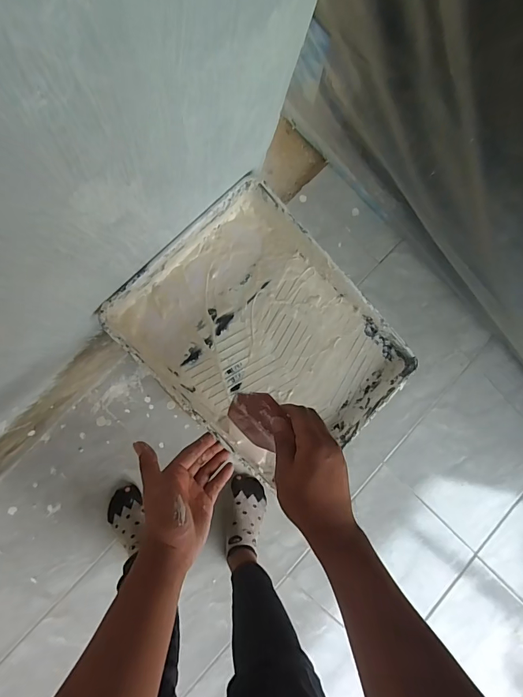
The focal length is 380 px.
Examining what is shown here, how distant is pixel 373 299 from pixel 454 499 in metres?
0.615

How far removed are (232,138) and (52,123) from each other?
218 millimetres

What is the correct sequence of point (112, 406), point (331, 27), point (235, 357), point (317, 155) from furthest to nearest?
point (317, 155), point (112, 406), point (331, 27), point (235, 357)

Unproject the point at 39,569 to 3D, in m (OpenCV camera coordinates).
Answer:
(-0.526, 0.524, 0.899)

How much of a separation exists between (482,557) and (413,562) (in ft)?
0.757

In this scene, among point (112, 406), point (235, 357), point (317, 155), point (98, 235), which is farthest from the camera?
point (317, 155)

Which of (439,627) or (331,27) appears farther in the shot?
(439,627)

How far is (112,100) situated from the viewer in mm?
191

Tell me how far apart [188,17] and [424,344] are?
1008mm

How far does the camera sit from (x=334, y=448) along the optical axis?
379 millimetres

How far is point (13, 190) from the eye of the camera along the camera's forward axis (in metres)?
0.188

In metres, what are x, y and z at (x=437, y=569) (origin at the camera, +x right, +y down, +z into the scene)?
(0.489, 0.614, 1.051)

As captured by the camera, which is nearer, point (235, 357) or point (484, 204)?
point (235, 357)

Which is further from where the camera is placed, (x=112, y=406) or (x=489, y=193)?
(x=112, y=406)

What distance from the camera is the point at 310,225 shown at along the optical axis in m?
1.014

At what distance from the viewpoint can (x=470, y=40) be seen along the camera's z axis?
43.6cm

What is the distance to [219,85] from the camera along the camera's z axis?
0.260 meters

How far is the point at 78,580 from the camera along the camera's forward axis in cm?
90.4

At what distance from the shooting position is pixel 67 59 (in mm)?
153

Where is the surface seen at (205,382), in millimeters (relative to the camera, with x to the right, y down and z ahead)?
(-78, 47, 527)

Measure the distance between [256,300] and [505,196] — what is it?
1.306 ft

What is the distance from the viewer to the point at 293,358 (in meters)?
0.542

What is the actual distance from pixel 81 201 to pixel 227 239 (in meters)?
0.322
